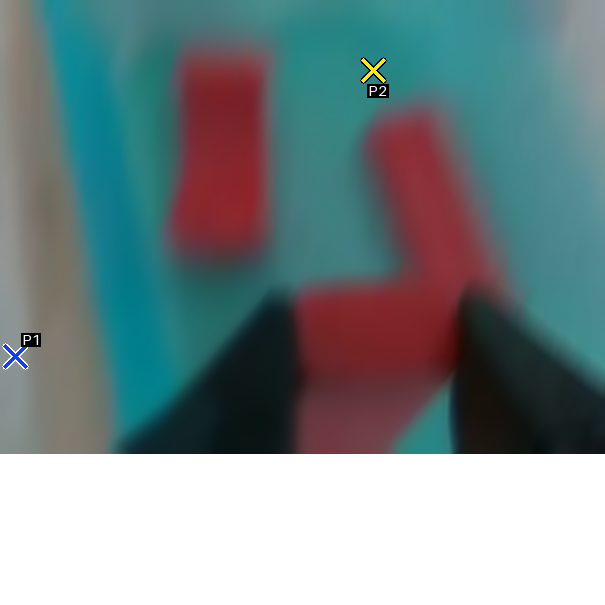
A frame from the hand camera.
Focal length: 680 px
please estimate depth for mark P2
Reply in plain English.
Mark P2 is at a depth of 241 millimeters.
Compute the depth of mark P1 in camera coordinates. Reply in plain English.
Relative to the camera, mark P1 sits at a depth of 209 millimeters.
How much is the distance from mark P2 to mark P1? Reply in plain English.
The distance separating mark P2 and mark P1 is roughly 154 millimeters.
